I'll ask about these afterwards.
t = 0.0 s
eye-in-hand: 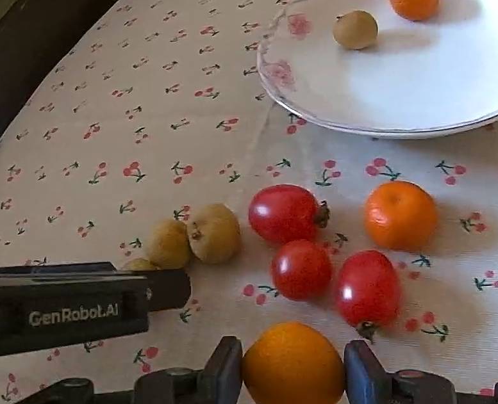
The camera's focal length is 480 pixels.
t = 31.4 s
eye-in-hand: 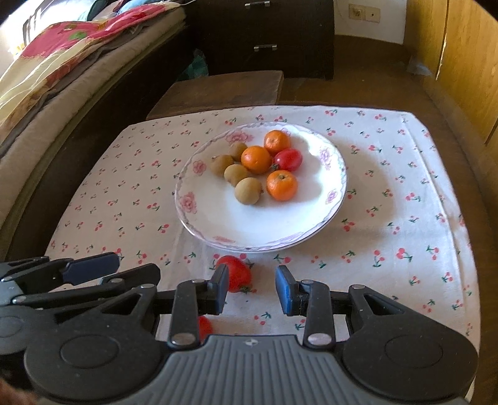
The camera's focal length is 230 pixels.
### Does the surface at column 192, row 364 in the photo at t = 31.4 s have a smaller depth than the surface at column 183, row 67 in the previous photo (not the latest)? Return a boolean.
True

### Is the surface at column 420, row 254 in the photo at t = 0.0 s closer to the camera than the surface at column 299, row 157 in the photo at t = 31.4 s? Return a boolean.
True

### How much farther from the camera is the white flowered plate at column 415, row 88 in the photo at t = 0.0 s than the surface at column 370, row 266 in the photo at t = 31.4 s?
7.2 cm

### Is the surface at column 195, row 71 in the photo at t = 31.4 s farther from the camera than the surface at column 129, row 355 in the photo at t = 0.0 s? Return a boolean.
True

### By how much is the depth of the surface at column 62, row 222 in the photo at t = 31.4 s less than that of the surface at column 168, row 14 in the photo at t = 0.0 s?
13.7 cm

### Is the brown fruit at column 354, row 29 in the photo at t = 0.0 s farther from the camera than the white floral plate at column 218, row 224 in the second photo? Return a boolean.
True

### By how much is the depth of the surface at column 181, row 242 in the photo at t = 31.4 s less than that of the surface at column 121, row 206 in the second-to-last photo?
4.8 cm

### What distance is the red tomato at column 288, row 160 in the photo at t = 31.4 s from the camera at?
25.0 cm

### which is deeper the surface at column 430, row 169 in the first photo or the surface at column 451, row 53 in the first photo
The surface at column 451, row 53 in the first photo

